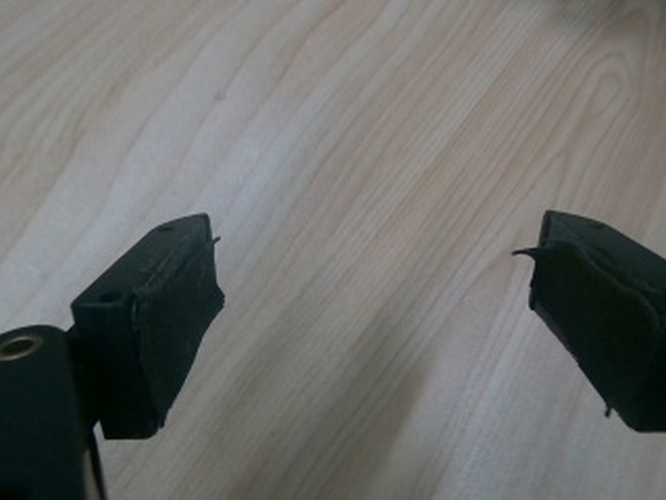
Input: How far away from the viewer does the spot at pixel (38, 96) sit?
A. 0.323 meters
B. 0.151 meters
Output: B
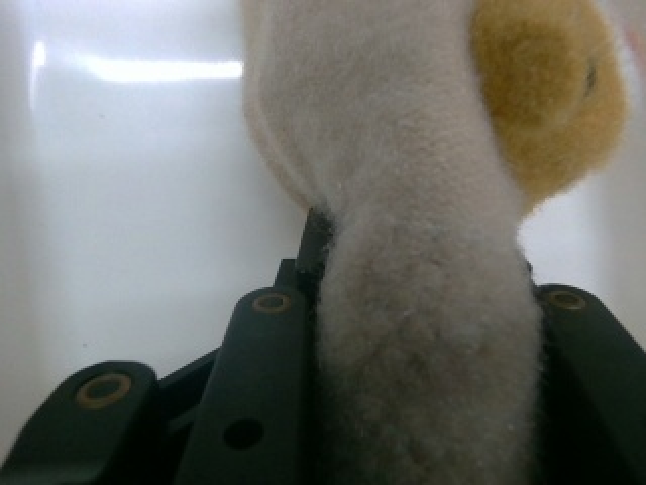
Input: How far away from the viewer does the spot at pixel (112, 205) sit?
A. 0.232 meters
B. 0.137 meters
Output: B
